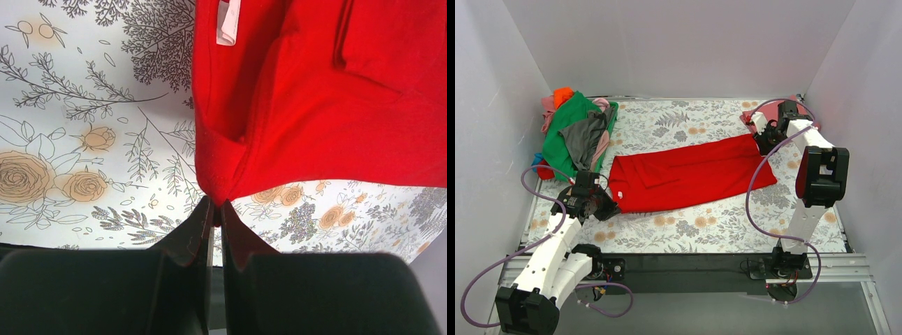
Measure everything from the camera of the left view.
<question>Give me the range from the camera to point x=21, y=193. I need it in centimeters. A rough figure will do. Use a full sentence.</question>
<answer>Along the camera's viewing axis, point x=21, y=193 is 18 cm out.</answer>
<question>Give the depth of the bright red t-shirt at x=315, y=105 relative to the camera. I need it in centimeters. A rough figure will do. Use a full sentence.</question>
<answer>The distance between the lens and the bright red t-shirt at x=315, y=105 is 23 cm.</answer>
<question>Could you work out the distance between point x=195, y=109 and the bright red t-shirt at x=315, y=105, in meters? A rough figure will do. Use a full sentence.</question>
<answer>The actual distance between point x=195, y=109 and the bright red t-shirt at x=315, y=105 is close to 0.11 m.</answer>
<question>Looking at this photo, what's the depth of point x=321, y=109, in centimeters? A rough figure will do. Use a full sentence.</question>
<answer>The estimated depth of point x=321, y=109 from the camera is 24 cm.</answer>
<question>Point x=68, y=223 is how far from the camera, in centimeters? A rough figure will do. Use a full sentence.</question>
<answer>Point x=68, y=223 sits 21 cm from the camera.</answer>
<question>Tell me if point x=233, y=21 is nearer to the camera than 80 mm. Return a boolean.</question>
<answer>False</answer>
